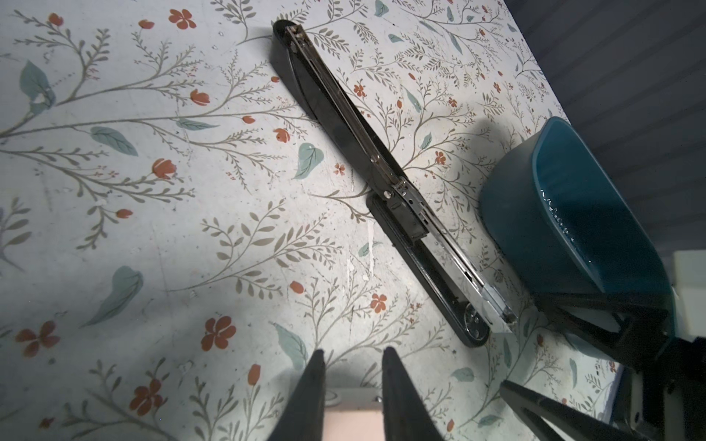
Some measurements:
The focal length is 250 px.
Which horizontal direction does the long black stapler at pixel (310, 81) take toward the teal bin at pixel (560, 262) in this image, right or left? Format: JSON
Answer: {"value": "right"}
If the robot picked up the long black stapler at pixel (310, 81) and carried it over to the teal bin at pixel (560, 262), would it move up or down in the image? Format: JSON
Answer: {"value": "down"}
